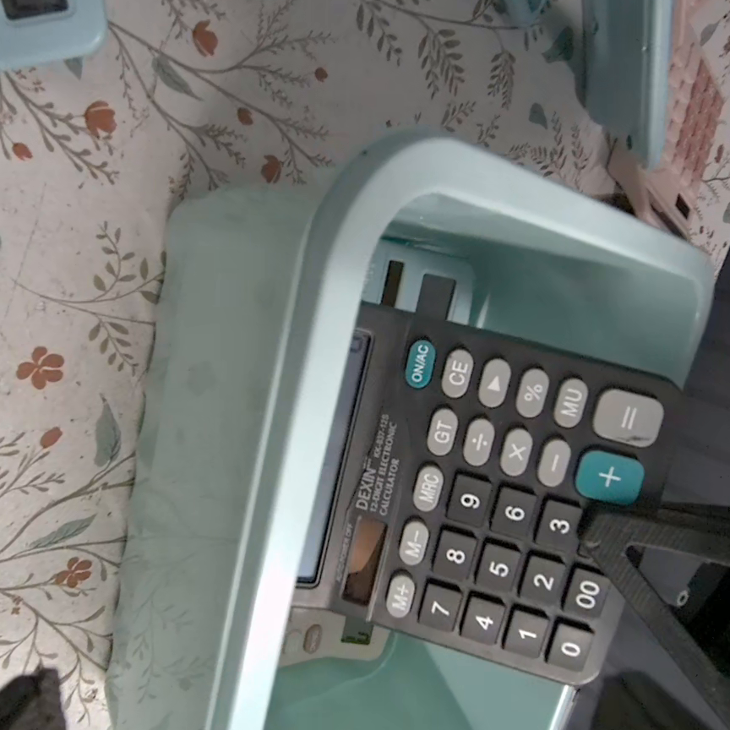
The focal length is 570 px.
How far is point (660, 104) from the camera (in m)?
0.288
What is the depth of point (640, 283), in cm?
24.5
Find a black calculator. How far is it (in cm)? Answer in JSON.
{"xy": [493, 432], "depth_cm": 21.3}
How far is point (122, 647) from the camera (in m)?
0.255
